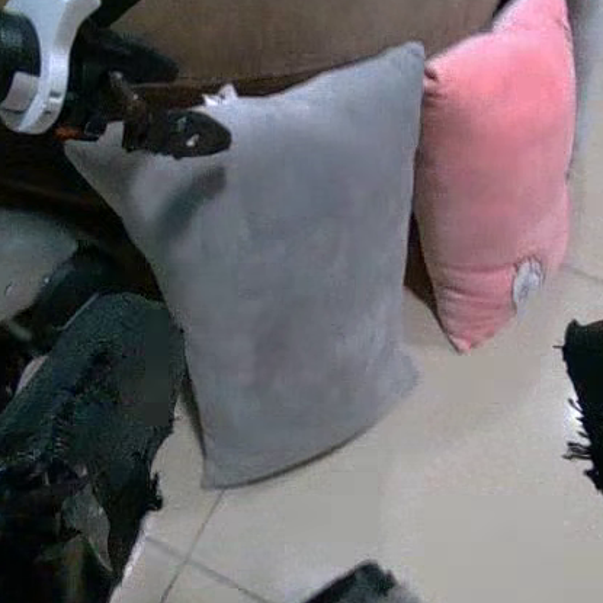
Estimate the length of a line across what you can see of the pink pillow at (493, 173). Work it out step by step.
Actual span ≈ 37.8 cm
Endpoints: (485, 340), (502, 15)
Apparent span = sqrt((502 - 485)^2 + (340 - 15)^2) = 325 px
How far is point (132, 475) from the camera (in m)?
0.077
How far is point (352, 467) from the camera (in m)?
0.669
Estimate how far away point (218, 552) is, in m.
0.619
